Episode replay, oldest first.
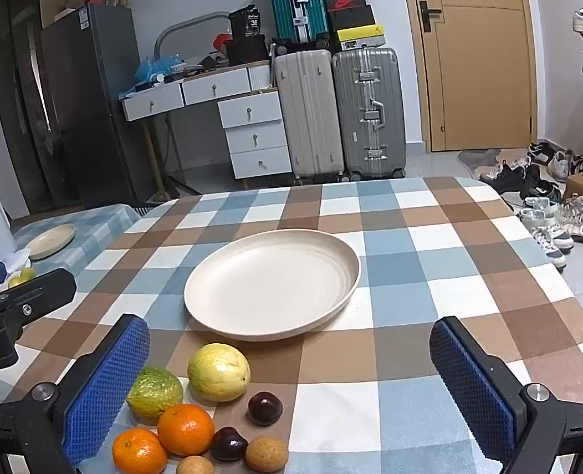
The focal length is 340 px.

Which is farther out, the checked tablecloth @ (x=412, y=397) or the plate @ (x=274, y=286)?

The plate

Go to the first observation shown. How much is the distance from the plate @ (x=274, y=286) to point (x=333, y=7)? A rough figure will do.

180 centimeters

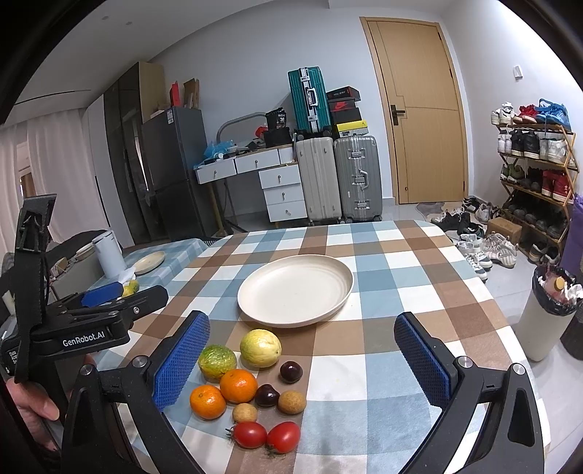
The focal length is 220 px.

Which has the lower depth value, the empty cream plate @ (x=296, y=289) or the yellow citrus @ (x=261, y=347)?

The yellow citrus

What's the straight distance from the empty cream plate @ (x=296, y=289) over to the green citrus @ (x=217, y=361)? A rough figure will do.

20 centimeters

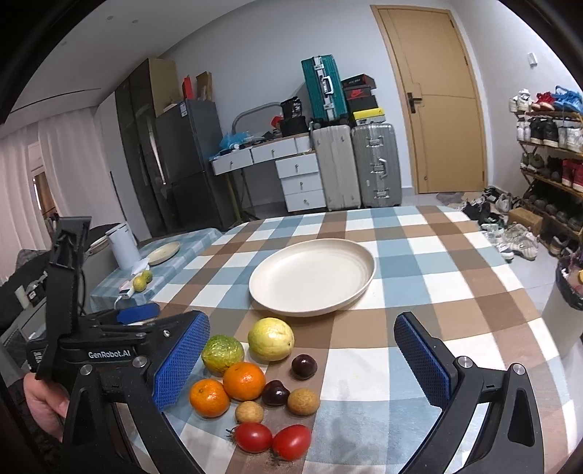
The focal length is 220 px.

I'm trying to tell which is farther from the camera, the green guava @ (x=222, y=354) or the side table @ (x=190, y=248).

The side table

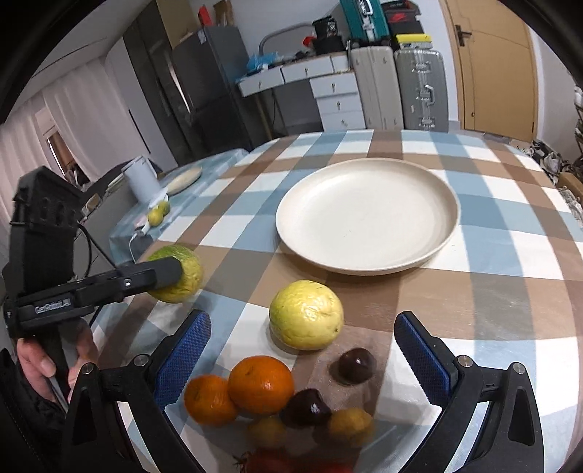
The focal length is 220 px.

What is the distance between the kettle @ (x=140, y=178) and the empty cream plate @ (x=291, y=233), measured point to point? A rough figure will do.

101 centimeters

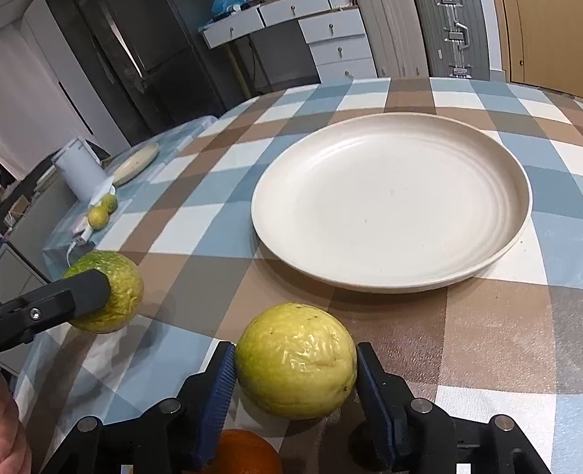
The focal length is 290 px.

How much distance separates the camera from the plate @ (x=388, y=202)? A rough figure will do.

20 centimeters

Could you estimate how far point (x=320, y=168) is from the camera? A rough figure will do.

25 centimeters

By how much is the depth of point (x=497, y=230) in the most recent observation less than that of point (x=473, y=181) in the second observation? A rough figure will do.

173 centimeters

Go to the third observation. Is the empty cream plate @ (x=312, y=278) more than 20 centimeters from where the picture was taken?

Yep

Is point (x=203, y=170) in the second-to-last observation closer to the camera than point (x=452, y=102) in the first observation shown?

Yep

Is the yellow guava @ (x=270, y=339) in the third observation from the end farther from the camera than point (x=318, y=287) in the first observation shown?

Nope

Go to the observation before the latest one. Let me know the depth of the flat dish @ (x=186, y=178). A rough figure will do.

83 centimeters

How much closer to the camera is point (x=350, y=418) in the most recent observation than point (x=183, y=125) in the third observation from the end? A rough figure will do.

158 centimeters

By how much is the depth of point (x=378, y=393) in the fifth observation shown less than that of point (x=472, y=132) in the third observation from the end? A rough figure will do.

149 centimeters

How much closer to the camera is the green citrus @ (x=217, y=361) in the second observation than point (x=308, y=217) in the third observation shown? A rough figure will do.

42 centimeters

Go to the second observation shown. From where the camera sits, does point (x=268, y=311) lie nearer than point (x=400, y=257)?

Yep

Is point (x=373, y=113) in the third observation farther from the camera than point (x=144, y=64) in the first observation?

Nope

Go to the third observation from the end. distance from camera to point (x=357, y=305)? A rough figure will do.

29 centimeters

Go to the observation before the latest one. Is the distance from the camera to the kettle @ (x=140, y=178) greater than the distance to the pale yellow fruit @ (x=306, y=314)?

Yep

